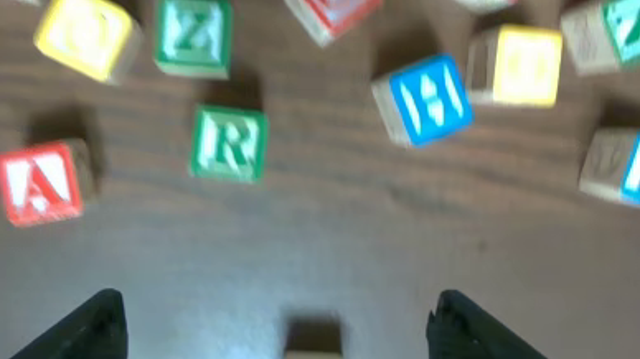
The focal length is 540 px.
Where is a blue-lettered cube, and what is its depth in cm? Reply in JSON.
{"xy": [419, 96], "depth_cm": 22.9}
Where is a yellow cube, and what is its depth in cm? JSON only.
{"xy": [89, 38], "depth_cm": 21.6}
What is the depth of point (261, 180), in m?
0.255
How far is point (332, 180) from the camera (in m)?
0.258
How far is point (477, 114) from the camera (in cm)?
26.3
